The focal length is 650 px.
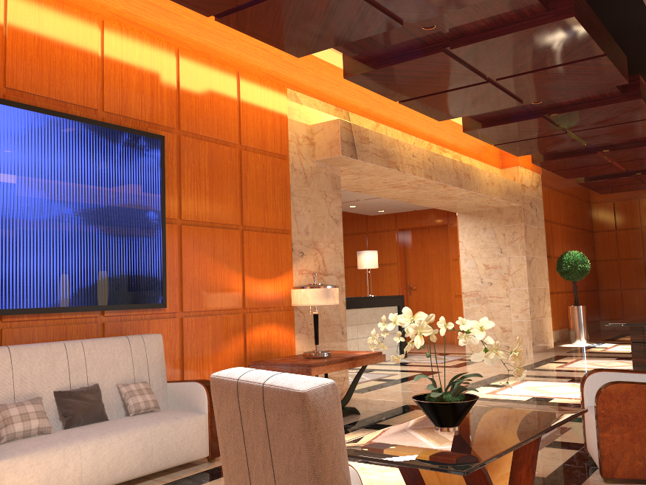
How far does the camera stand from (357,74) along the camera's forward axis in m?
6.26

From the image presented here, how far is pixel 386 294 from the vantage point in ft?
50.5

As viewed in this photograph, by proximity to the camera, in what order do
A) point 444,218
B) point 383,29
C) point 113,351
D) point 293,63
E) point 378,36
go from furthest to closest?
point 444,218
point 293,63
point 378,36
point 383,29
point 113,351

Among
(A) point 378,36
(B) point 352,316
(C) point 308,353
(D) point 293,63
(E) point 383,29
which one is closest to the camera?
(E) point 383,29

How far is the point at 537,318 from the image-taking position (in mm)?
12503

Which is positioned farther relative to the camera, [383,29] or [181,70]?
[181,70]

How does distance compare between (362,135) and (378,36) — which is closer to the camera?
(378,36)

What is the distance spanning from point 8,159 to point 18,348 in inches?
49.7

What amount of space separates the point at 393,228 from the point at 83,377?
11499 millimetres

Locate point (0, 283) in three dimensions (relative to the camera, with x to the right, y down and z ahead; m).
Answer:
(-2.12, 0.27, 4.27)

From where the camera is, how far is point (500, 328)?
12.5m

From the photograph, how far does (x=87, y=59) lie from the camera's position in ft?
16.4

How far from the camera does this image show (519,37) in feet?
18.0

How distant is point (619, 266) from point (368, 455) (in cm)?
1680

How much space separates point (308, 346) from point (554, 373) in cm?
396

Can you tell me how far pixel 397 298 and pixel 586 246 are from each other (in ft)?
25.7

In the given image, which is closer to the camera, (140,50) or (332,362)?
(140,50)

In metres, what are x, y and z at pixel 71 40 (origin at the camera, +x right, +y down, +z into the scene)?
(-1.91, -1.53, 4.90)

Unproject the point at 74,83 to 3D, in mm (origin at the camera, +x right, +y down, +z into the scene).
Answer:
(-1883, -1201, 4893)

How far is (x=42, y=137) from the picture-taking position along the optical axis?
15.1 feet

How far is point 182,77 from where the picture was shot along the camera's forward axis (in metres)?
5.82

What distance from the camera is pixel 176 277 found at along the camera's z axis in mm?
5588

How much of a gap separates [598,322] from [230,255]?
14.5m
